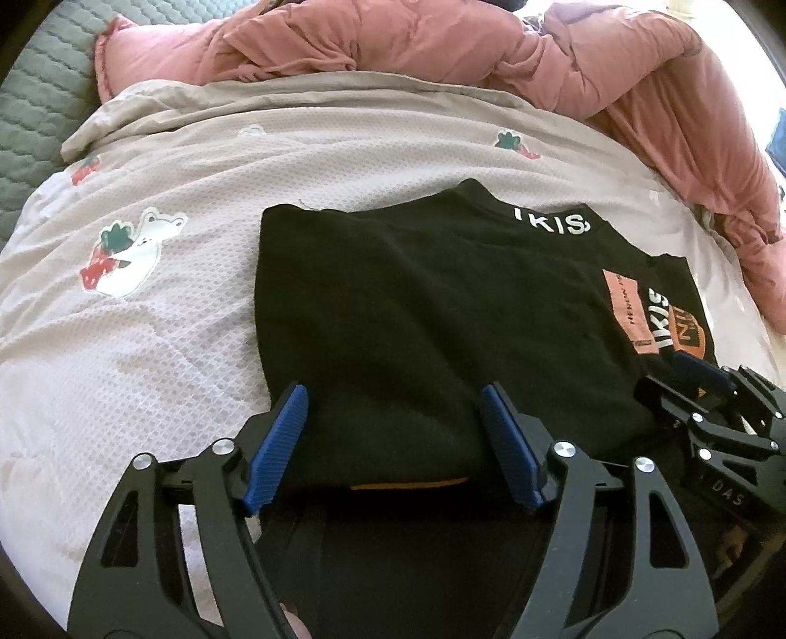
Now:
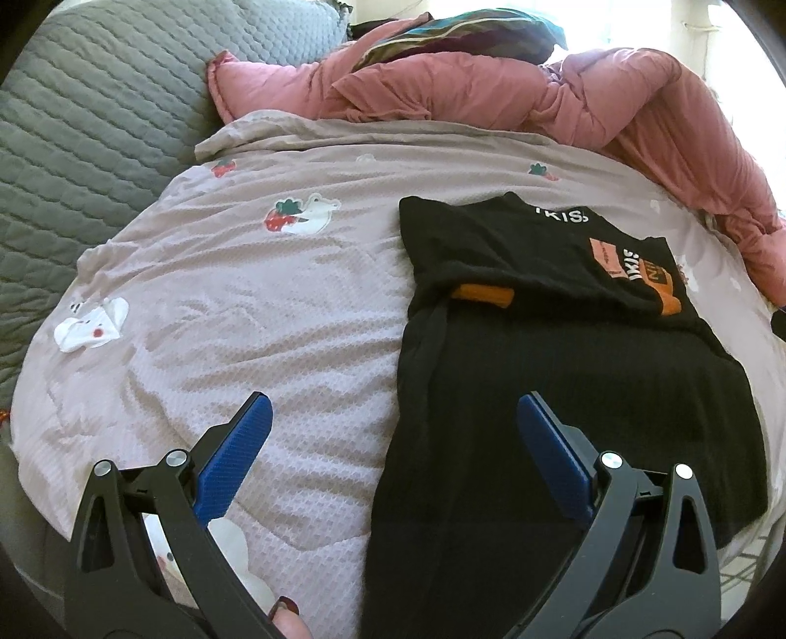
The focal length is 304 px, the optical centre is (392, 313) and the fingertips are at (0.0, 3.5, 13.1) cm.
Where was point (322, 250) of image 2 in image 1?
[129, 336]
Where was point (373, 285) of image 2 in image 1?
[196, 428]
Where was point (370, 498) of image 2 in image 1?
out of view
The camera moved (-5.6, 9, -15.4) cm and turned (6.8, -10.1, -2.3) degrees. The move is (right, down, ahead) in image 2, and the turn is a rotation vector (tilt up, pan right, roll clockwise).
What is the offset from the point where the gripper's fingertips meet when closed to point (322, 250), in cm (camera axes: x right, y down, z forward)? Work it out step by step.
Same point in image 1: (129, 336)
Lens distortion: too large to triangulate
Depth: about 30.2 cm
Right of the camera: about -7.2 cm
Down from the camera: about -6.5 cm
From the fingertips = (right, down, depth) - fingertips = (-7.2, -6.5, 30.2) - (0.0, 3.5, 13.1) = (-7.2, -10.0, 17.1) cm
Would closing now pinch that exact spot? no
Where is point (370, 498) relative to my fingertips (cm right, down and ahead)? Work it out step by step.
Same point in image 1: out of view, so can't triangulate
Depth: about 13.7 cm
Right of the camera: about -1.1 cm
Down from the camera: about 9.6 cm
From the fingertips = (right, down, depth) - fingertips = (-1.1, 9.6, 13.7) - (0.0, 3.5, 13.1) = (-1.1, 6.1, 0.6) cm
Would closing now pinch that exact spot? no
